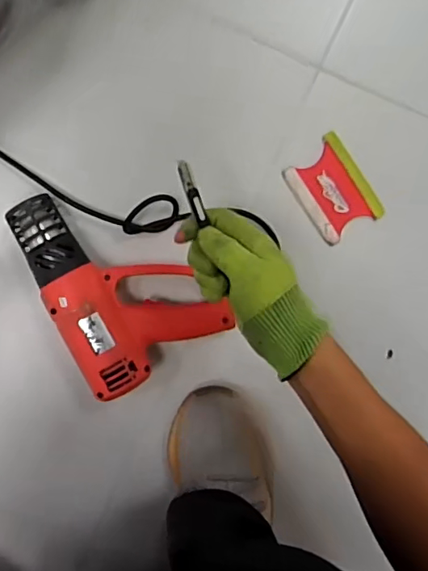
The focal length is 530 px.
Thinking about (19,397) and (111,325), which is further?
(19,397)

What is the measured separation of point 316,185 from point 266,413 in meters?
0.254

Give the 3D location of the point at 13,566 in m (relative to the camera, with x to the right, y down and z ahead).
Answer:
(-0.239, 0.338, 0.600)

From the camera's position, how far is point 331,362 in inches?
17.57

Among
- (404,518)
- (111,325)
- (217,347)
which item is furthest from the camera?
(217,347)

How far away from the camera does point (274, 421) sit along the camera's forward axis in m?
0.601

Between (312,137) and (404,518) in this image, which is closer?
(404,518)

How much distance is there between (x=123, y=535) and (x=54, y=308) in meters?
0.299

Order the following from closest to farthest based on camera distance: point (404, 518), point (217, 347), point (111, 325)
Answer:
point (404, 518) < point (111, 325) < point (217, 347)

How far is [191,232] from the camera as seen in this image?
466mm

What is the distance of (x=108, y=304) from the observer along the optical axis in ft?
1.779

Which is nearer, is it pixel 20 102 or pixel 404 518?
pixel 404 518

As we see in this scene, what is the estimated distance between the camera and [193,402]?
590mm

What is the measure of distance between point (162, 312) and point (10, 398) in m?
0.220

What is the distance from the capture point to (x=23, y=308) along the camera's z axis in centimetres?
58.4

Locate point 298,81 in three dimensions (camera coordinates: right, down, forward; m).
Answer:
(0.086, -0.215, 0.593)

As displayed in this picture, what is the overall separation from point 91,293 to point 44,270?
0.179ft

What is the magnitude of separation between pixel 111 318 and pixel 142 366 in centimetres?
6.0

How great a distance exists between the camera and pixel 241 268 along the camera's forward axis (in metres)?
0.429

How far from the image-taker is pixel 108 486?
623 mm

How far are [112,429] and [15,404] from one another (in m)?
0.119

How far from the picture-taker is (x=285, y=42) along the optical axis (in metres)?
0.592

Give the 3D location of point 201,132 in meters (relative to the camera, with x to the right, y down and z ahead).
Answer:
(-0.016, -0.170, 0.605)
